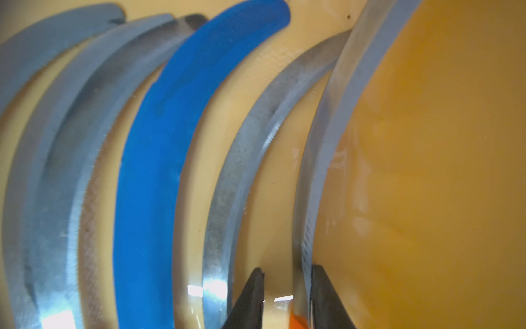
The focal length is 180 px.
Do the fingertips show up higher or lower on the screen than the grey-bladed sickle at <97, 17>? Lower.
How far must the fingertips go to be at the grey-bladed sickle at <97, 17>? 131 millimeters.
